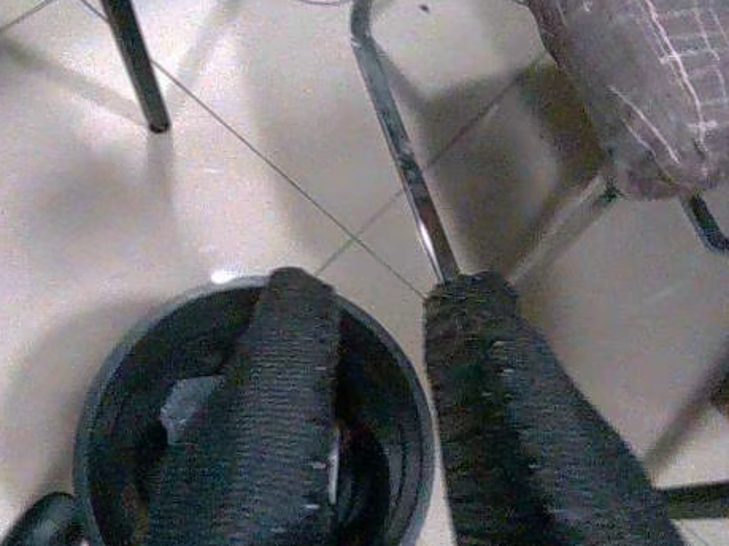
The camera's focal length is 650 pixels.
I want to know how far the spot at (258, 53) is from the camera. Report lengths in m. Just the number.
0.844
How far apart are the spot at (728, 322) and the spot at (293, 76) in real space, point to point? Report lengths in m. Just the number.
0.628
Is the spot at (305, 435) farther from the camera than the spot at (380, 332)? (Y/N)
N
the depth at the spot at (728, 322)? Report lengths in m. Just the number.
0.806
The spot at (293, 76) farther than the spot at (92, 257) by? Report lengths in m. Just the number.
0.111
